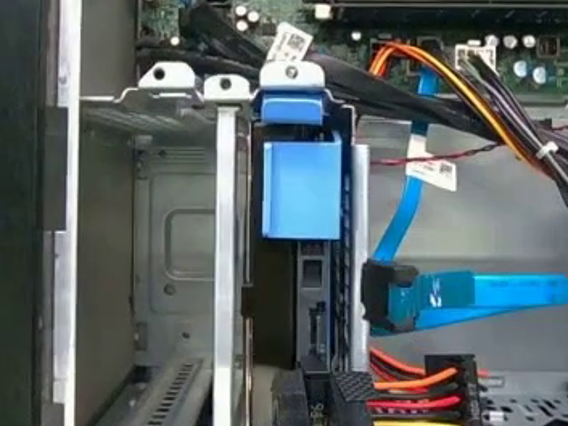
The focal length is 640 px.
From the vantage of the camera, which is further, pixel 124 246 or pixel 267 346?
pixel 124 246

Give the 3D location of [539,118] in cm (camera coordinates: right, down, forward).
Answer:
(13.0, -4.8, 32.1)

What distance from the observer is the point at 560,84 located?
0.309 metres

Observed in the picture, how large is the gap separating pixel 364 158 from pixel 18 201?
9.3cm

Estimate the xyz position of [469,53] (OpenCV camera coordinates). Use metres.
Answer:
(0.084, -0.072, 0.285)

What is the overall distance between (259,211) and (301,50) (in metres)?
0.089

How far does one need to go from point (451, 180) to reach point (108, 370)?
165 mm

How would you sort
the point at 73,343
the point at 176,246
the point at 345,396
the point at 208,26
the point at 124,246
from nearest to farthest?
the point at 345,396
the point at 73,343
the point at 208,26
the point at 124,246
the point at 176,246

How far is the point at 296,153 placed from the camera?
172mm

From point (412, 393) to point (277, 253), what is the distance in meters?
0.056

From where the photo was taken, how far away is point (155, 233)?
0.330 m

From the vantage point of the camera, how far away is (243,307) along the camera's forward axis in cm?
18.0

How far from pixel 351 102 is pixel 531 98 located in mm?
114

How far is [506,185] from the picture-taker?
0.330 meters

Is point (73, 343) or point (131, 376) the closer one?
point (73, 343)

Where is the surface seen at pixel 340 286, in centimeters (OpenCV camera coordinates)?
(1.6, 2.1, 18.4)

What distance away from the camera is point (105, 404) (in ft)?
0.883

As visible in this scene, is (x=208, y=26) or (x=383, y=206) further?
(x=383, y=206)

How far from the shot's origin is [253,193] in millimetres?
177

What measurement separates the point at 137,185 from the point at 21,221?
0.559 feet

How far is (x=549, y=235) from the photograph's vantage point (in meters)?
0.331

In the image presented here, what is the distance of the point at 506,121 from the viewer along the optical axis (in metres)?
0.258

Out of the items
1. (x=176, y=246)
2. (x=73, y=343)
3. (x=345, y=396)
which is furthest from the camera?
(x=176, y=246)
